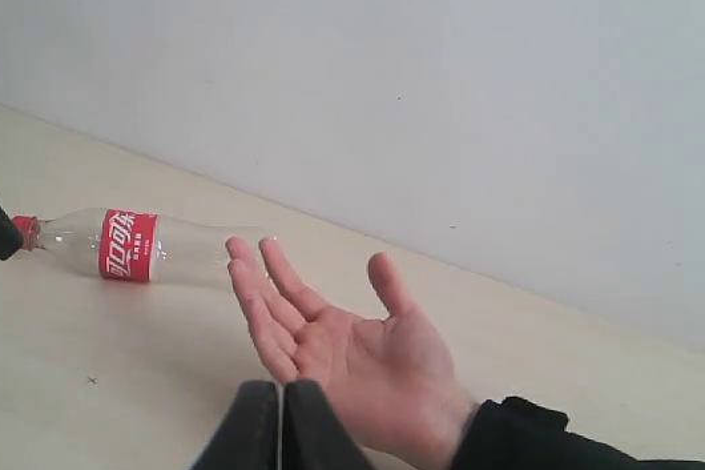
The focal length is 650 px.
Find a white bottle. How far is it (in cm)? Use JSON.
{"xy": [109, 244], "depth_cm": 58.6}
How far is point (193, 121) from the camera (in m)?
0.828
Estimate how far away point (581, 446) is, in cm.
32.0
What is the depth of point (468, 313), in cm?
66.4
